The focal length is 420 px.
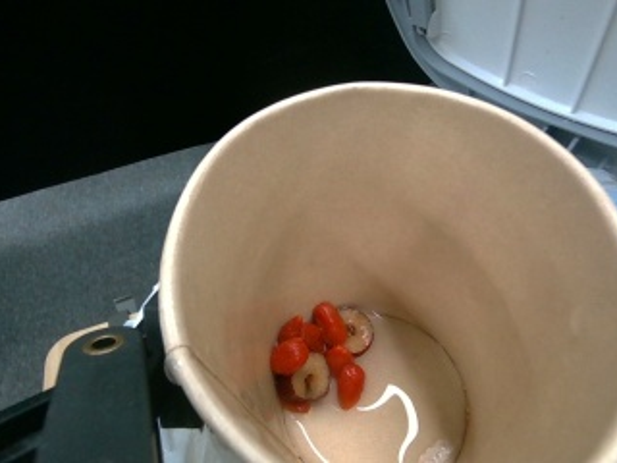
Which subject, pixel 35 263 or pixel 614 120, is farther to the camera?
pixel 35 263

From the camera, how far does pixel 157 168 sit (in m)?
1.533

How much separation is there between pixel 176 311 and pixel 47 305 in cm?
132.6

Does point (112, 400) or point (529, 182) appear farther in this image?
point (529, 182)

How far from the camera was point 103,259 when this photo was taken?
1274 millimetres

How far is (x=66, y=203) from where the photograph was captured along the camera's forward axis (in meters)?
1.454

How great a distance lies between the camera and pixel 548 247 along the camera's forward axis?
0.086m

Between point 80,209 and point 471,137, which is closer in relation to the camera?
point 471,137

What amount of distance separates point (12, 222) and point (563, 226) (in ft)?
5.496

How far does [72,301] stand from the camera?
1184 mm

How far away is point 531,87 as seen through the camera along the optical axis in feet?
0.607

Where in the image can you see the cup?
(467, 222)

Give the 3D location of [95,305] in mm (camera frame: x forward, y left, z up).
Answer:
(1167, 573, -201)

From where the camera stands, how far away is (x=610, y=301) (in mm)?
69

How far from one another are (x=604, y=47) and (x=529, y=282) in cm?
11.9

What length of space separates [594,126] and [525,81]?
3.6cm

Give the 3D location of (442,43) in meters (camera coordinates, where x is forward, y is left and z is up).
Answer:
(0.204, -0.067, 0.094)

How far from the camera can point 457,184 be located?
108mm
